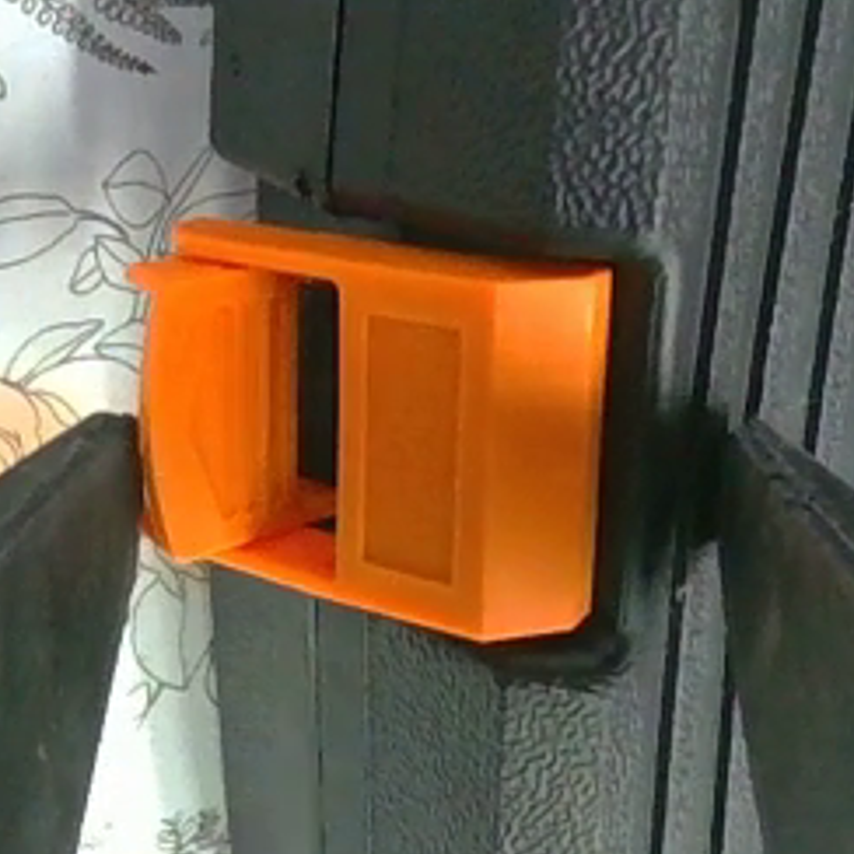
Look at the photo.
- Ignore everything else; how wide is the orange latch?
- 4.5 cm
